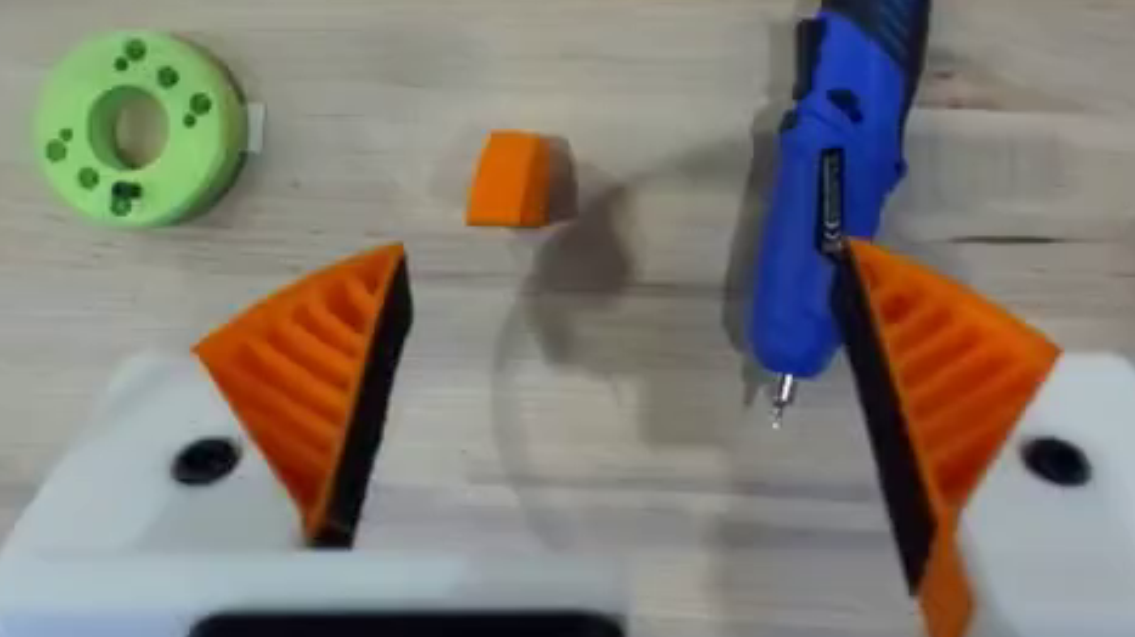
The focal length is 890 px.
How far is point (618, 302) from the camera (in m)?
0.409
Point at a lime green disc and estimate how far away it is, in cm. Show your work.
Location: (125, 69)
Edge pixels: (35, 130), (246, 130)
Span in pixels = 246 - 35 = 211 px
True span ≈ 9.3 cm
Depth = focal length · true span / span in pixels = 890 · 9.3 / 211 = 39.2 cm
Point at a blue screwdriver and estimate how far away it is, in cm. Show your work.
Location: (866, 32)
Edge pixels: (779, 154), (903, 175)
Span in pixels = √((903 - 779)² + (175 - 154)²) = 126 px
True span ≈ 5.3 cm
Depth = focal length · true span / span in pixels = 890 · 5.3 / 126 = 37.4 cm
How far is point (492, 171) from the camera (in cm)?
34.1
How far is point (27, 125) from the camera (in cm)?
41.8
